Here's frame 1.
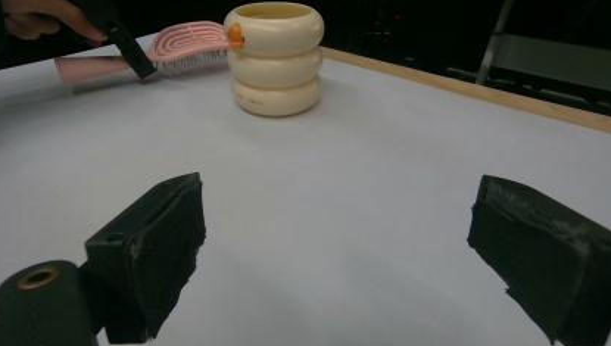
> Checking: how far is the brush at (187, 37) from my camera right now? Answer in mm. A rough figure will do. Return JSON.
{"value_mm": 425}
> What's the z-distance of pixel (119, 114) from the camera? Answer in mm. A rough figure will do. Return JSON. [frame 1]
{"value_mm": 357}
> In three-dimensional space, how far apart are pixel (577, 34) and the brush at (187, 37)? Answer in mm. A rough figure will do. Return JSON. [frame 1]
{"value_mm": 1632}
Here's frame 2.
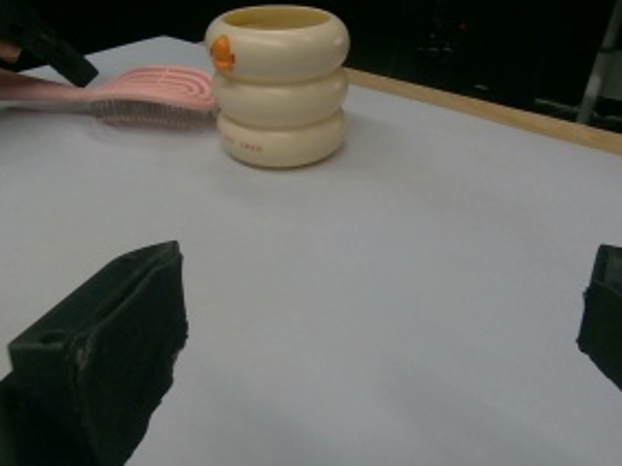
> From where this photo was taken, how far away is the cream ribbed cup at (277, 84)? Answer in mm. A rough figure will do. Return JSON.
{"value_mm": 321}
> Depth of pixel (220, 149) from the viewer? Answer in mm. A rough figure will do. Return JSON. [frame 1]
{"value_mm": 303}
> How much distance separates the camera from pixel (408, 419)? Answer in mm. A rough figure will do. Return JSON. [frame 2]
{"value_mm": 191}
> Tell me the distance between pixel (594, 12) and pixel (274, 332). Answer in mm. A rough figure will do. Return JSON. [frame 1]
{"value_mm": 1823}
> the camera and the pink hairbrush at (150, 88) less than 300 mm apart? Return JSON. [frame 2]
{"value": false}
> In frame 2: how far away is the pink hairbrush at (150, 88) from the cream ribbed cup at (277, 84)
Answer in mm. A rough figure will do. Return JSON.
{"value_mm": 150}
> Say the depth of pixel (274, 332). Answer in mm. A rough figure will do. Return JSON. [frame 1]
{"value_mm": 170}
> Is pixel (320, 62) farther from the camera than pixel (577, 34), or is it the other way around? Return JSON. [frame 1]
{"value": "pixel (577, 34)"}
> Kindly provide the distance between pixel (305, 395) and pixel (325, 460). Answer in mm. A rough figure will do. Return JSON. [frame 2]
{"value_mm": 30}
